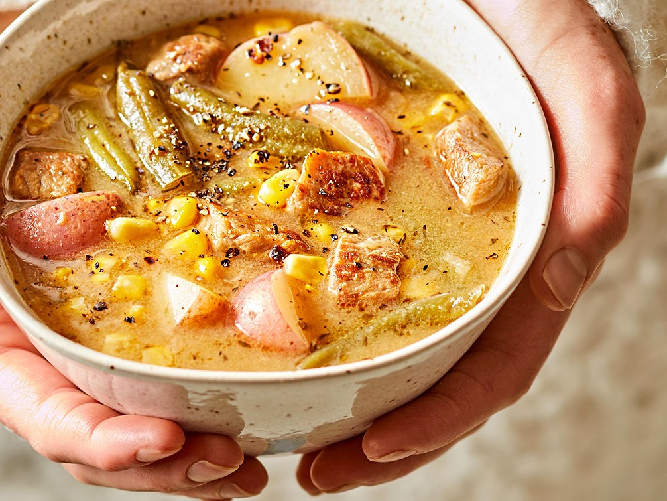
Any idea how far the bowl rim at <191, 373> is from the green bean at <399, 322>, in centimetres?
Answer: My estimate is 6.4 centimetres.
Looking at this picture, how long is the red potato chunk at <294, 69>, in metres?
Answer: My estimate is 0.043 metres.
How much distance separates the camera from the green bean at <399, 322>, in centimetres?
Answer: It's 37.0 centimetres away.
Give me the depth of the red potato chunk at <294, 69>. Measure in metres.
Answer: Roughly 0.436 metres.
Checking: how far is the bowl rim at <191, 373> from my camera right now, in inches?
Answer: The depth is 13.0 inches.
